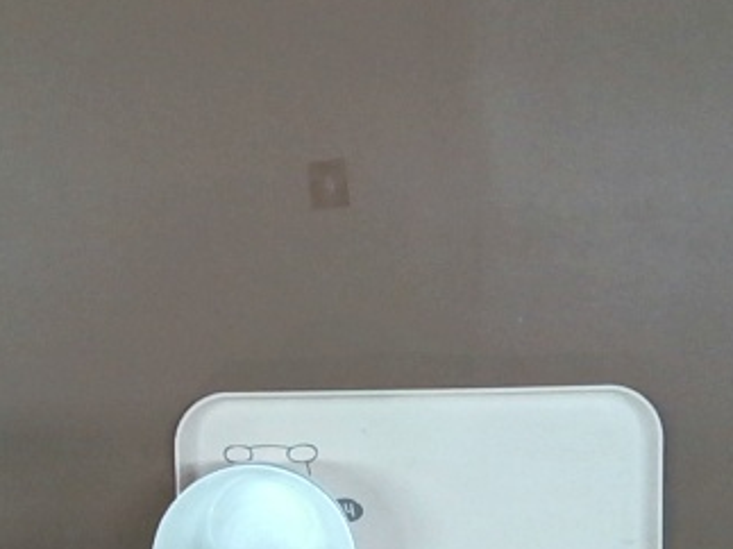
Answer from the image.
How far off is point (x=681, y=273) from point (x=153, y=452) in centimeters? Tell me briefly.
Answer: Best guess: 35.3 centimeters.
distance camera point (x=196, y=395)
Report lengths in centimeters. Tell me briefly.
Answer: Somewhere near 55.2 centimeters.
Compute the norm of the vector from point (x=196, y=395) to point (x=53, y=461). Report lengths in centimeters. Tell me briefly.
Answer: Somewhere around 10.2 centimeters.
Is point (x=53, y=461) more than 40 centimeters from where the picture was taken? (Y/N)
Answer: Y.
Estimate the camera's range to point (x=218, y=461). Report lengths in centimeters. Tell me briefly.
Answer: It's about 55.0 centimeters away.
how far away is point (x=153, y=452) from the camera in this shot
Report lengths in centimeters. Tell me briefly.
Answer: I'd say 55.0 centimeters.
